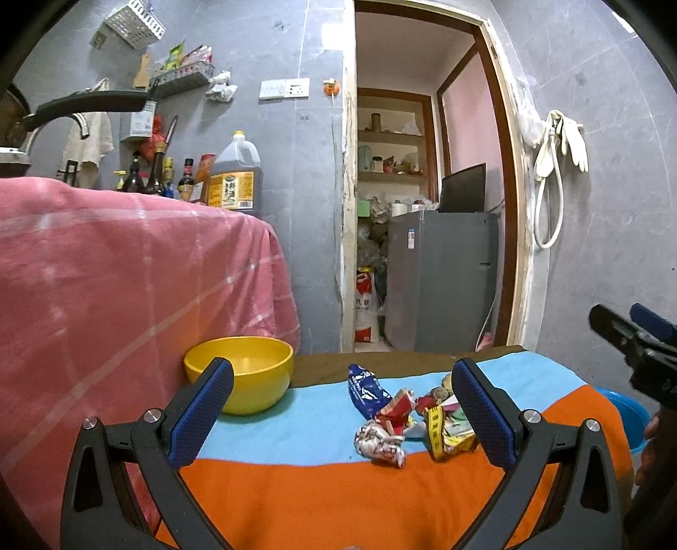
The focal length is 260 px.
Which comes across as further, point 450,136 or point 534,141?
point 450,136

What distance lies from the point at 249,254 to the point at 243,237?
0.040 m

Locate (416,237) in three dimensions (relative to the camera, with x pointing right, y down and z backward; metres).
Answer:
(0.373, -0.227, -1.200)

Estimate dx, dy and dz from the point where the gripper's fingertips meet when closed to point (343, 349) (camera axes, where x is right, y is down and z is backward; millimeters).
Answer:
(15, 183, -726)

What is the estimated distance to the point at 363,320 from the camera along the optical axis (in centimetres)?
177.7

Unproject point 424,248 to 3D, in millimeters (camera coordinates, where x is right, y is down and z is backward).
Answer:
(405, -173, -1183)

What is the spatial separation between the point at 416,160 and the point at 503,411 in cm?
235.5

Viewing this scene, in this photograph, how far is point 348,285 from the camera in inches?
32.68

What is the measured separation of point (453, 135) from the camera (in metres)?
1.630

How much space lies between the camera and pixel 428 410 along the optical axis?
0.783 feet

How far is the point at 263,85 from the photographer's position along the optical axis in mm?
686

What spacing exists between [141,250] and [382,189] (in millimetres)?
2126

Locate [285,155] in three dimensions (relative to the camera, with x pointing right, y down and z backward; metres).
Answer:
(-0.173, -0.412, -0.744)

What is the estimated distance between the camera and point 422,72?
5.276ft

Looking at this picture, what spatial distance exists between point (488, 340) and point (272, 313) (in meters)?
1.150

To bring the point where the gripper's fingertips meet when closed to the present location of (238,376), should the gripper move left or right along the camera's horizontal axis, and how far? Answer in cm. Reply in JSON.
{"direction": "left", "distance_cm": 10.0}

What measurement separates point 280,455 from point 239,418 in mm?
78

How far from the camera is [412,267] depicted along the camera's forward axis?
1280mm

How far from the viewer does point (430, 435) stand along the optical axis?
21.0 centimetres

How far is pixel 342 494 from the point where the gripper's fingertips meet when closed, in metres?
0.138

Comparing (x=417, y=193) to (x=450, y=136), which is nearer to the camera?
(x=450, y=136)

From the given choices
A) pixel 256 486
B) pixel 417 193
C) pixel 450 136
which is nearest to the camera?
pixel 256 486

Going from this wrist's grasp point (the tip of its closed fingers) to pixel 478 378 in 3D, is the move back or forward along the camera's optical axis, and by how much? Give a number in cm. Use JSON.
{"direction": "back", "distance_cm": 4.2}

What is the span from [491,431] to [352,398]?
25.8 cm

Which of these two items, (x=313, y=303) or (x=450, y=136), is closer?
(x=313, y=303)

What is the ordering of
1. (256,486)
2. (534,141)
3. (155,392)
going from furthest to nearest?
(534,141), (155,392), (256,486)

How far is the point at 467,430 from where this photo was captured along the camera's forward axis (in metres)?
0.201
